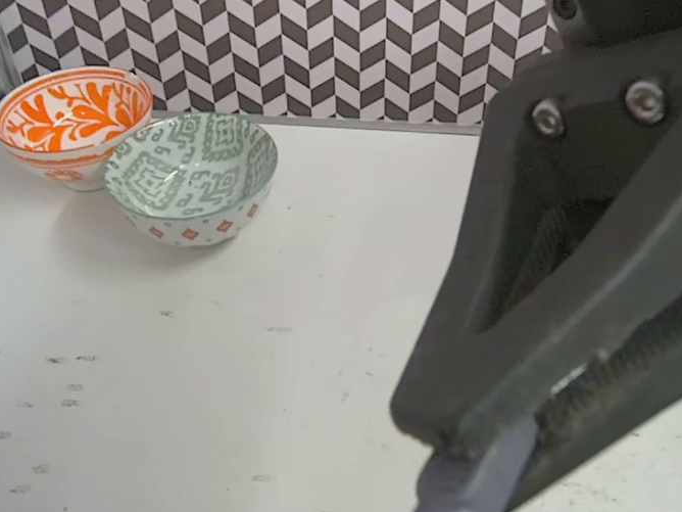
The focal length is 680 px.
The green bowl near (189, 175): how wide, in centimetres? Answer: 11 centimetres
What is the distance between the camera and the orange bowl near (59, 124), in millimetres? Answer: 546 millimetres
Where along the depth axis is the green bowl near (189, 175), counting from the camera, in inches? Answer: 21 inches
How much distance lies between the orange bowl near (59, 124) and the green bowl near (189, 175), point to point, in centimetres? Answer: 12 centimetres
